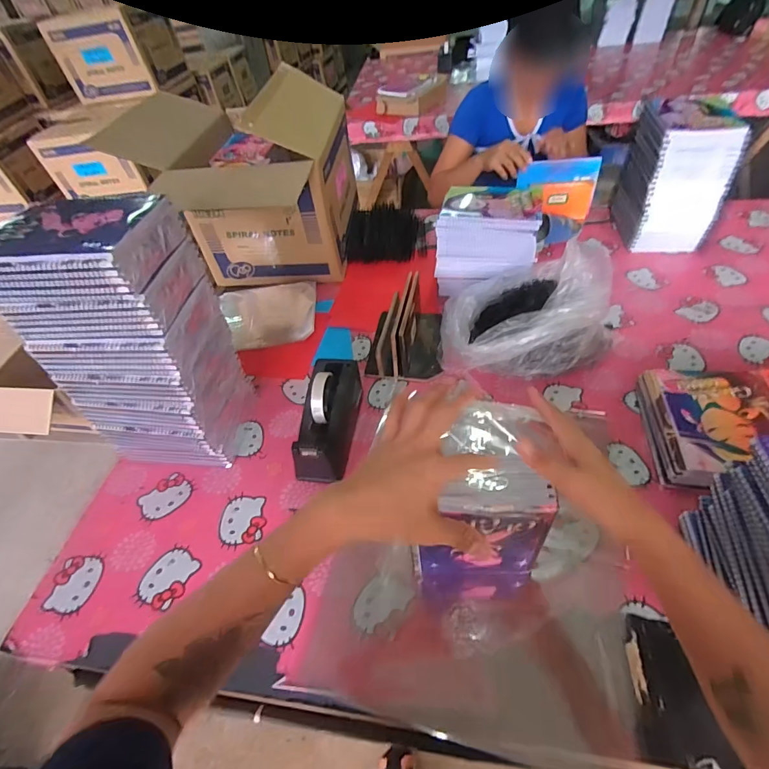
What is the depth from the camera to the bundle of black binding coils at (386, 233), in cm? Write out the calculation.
Edge pixels: (346, 233), (427, 233)
Physical size across the line of sight ≈ 21.9 cm
Apparent size = 427 - 346 = 81 px
Focal length ≈ 420 px
Distance from the camera = focal length · physical size / apparent size = 420 · 21.9 / 81 = 113.6 cm
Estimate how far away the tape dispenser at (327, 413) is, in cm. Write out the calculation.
Edge pixels: (341, 359), (312, 482)
Physical size across the line of sight ≈ 20.9 cm
Apparent size = √((341 - 312)² + (482 - 359)²) = 126 px
Distance from the camera = focal length · physical size / apparent size = 420 · 20.9 / 126 = 69.7 cm
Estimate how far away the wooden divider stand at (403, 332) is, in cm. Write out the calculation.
Edge pixels: (412, 272), (411, 379)
Physical size across the line of sight ≈ 21.4 cm
Apparent size = √((412 - 411)² + (379 - 272)²) = 107 px
Distance from the camera = focal length · physical size / apparent size = 420 · 21.4 / 107 = 84.0 cm
